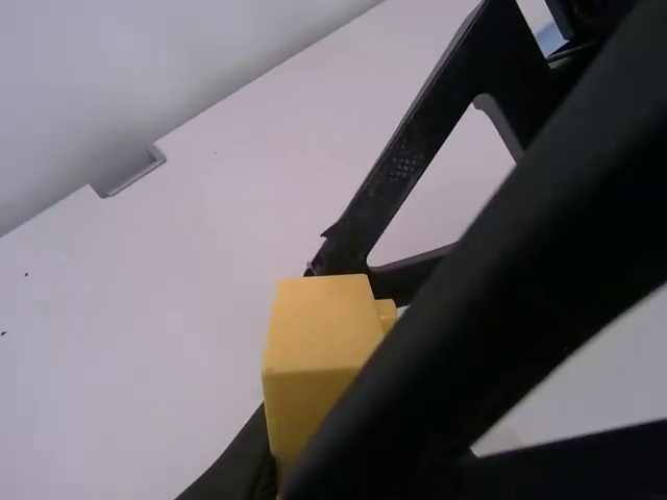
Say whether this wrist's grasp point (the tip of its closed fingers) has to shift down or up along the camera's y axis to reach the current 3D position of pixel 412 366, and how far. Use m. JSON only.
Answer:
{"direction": "up", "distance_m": 0.025}

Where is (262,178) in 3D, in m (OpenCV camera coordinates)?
(-0.069, -0.064, 0.348)

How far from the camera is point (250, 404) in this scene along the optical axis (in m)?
0.252

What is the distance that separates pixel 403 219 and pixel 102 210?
252mm

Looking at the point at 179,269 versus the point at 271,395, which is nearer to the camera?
the point at 271,395

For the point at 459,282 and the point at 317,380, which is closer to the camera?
the point at 459,282

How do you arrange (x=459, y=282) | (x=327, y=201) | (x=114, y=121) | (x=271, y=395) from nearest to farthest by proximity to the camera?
1. (x=459, y=282)
2. (x=271, y=395)
3. (x=327, y=201)
4. (x=114, y=121)

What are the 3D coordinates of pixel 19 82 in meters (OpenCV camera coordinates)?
(-0.239, -0.127, 0.299)

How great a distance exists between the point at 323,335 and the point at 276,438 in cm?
1.7

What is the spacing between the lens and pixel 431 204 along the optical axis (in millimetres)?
322

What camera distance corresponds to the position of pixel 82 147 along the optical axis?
35.9cm

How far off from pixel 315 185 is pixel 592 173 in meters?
0.320

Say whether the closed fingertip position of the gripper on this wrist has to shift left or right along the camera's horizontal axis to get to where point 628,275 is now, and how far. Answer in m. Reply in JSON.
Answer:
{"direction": "right", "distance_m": 0.020}

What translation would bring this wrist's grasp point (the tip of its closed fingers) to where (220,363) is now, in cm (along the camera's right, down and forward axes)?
(-8.1, 3.7, 17.2)

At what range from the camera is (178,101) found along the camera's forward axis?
398 mm

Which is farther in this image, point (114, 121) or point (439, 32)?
point (439, 32)

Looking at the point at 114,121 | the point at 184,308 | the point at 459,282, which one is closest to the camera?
the point at 459,282

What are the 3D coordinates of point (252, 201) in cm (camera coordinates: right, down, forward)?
(-7.4, -4.3, 33.6)

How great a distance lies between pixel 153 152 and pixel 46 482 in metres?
0.266

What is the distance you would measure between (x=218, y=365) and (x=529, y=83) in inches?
9.48

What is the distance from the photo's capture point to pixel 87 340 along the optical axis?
11.07 inches

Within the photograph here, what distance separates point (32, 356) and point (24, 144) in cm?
17.2

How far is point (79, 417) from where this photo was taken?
25.4 centimetres

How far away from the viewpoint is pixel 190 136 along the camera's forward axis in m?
0.383

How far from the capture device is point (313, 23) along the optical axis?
0.455 metres

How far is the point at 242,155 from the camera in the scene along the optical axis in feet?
1.194

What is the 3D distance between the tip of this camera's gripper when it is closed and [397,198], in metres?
0.049
